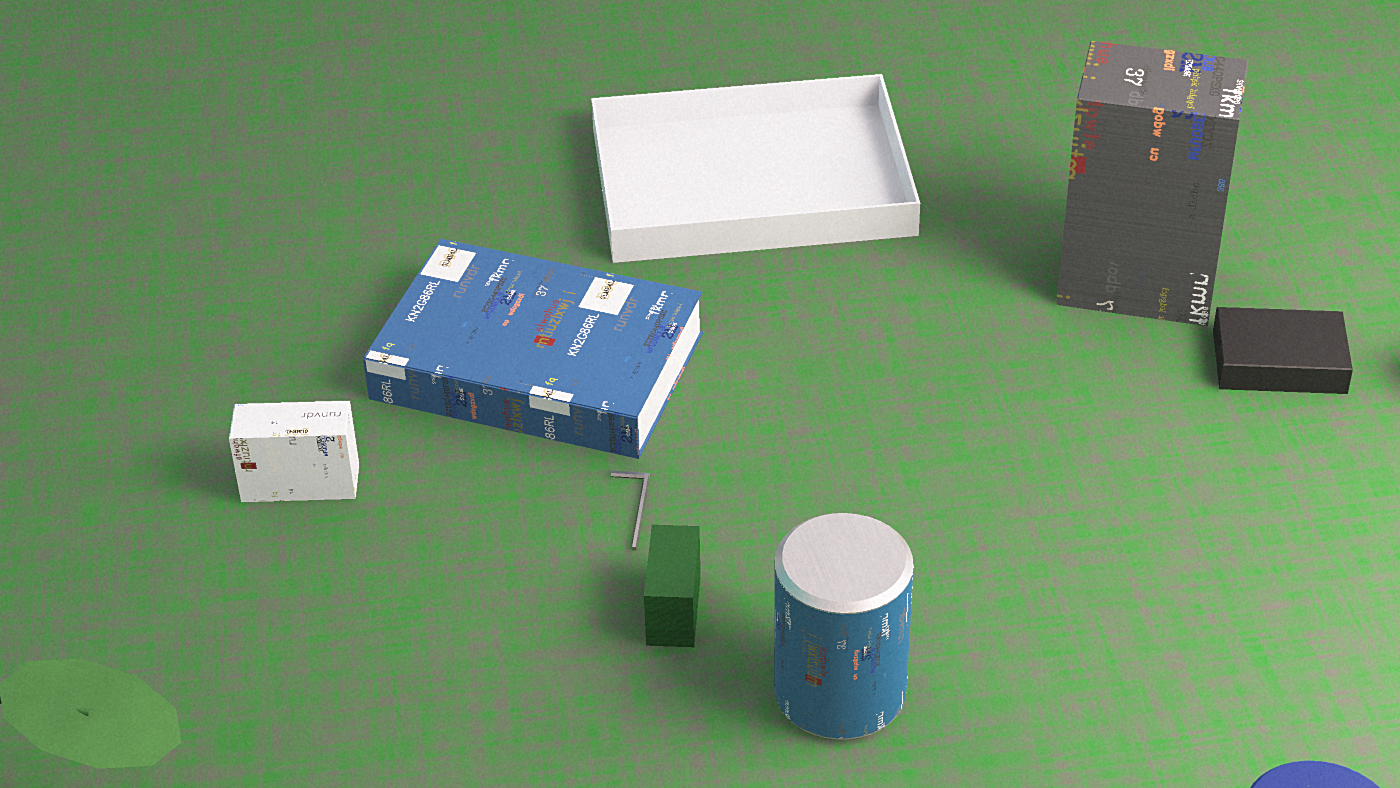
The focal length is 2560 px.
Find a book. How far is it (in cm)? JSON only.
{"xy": [535, 347], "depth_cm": 160.6}
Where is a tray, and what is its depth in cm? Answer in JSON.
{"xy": [752, 168], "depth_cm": 179.2}
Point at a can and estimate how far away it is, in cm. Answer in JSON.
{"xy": [842, 625], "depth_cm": 134.4}
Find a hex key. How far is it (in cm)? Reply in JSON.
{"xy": [641, 501], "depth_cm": 154.7}
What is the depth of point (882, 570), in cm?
135.4
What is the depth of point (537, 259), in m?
1.670
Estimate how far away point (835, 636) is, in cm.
135.0
